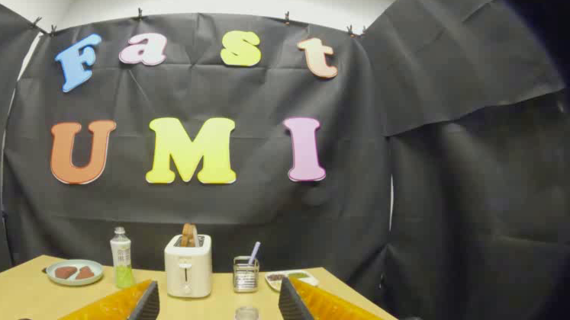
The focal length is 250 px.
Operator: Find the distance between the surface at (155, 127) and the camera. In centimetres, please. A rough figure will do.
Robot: ~86 centimetres
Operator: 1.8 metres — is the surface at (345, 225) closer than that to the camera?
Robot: Yes
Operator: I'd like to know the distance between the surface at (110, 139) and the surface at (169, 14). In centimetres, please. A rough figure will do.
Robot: ~85 centimetres
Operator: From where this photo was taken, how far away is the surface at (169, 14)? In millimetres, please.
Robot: ~981 millimetres
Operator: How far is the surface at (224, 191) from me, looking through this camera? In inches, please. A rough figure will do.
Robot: ~35 inches
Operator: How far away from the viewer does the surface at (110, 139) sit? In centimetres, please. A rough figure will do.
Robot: ~78 centimetres
